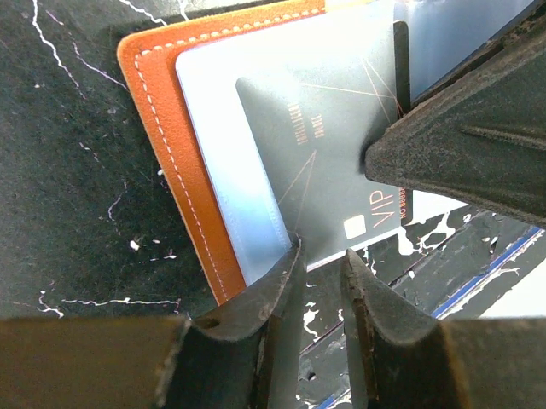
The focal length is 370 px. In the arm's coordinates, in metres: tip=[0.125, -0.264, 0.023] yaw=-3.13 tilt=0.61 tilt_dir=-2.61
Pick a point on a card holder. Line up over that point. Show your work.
Card holder: pixel (148, 51)
Where the gripper would land: (319, 251)
Offset right in the picture ~ -0.045 m
Offset up in the picture ~ 0.079 m
Picture right, in the arm's axes = (cos(yaw), sin(yaw)) = (cos(-3.13), sin(-3.13)) = (-1.000, -0.012)
Picture up, in the arm's axes = (-sin(yaw), cos(yaw)) = (0.012, -1.000)
Move = offset right * picture right + offset up * picture up = -0.045 * (-1.000, -0.012) + 0.079 * (0.012, -1.000) = (0.046, -0.078) m
Target = tip + move = (0.125, -0.264) + (0.046, -0.078) = (0.171, -0.342) m
Distance to move = sqrt(0.046**2 + (-0.078)**2) = 0.091 m
Lined up already (within 0.02 m)? 0.091 >= 0.02, so no
